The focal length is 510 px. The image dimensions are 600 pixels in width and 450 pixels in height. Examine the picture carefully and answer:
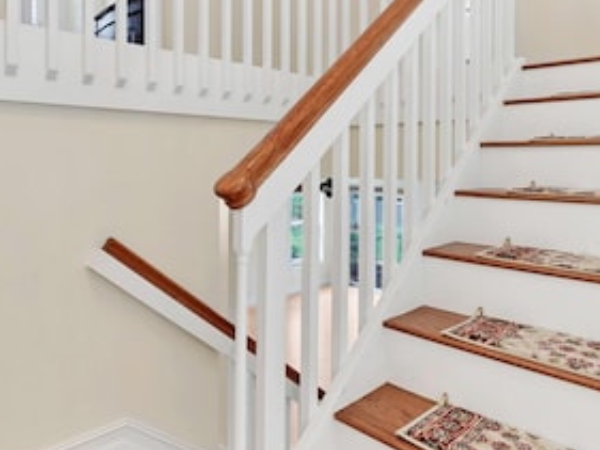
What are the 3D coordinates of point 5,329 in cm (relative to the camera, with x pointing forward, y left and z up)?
(161, 91, -31)

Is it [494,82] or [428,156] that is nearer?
[428,156]

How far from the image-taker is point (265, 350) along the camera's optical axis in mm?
1186

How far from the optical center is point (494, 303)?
147 cm

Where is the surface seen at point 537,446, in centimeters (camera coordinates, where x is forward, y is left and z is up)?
(119, -49, -45)

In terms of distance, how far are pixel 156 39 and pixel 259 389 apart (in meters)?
1.30

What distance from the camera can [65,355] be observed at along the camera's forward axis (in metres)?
1.76

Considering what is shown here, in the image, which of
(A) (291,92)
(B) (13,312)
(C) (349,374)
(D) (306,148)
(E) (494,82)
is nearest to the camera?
(D) (306,148)

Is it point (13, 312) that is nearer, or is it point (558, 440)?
point (558, 440)

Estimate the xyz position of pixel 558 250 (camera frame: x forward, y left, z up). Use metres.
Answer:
(1.53, -0.73, -0.06)

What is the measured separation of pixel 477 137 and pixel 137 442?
1646mm

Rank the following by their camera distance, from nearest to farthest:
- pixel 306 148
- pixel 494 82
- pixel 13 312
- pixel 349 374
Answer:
1. pixel 306 148
2. pixel 349 374
3. pixel 13 312
4. pixel 494 82

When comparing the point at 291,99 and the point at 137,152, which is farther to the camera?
the point at 291,99

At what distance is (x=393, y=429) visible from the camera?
126 cm

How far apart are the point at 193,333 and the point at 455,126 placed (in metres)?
1.23

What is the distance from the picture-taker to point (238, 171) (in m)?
1.01

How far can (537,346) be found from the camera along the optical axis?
4.22ft

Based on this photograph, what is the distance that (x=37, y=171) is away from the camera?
5.33 ft

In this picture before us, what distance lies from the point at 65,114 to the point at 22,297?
1.98ft

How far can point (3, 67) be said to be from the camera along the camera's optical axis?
4.87 feet

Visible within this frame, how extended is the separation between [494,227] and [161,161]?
3.97 feet

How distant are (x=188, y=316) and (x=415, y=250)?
2.96ft

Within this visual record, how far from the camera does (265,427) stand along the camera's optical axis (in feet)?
3.95
